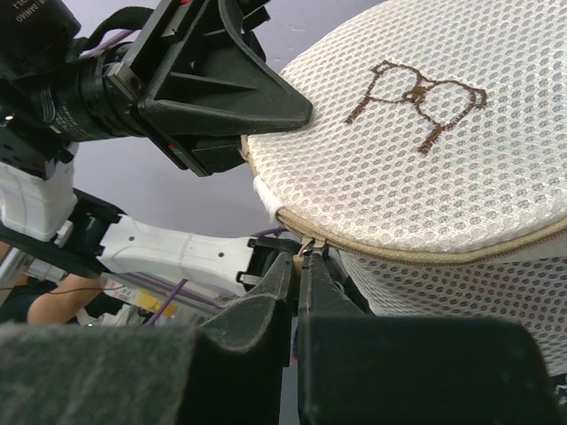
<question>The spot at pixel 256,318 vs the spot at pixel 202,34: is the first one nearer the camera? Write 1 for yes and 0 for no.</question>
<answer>1</answer>
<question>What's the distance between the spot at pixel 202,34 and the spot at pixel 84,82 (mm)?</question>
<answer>84 millimeters</answer>
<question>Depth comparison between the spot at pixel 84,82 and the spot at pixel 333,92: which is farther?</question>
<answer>the spot at pixel 84,82</answer>
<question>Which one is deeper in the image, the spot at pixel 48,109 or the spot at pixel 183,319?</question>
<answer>the spot at pixel 183,319</answer>
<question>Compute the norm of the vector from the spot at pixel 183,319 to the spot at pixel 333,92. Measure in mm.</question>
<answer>904 millimeters</answer>
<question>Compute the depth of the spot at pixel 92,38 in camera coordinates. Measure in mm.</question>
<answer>252 millimeters</answer>
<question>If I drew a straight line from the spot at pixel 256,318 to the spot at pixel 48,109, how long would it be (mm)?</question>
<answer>253 millimeters</answer>
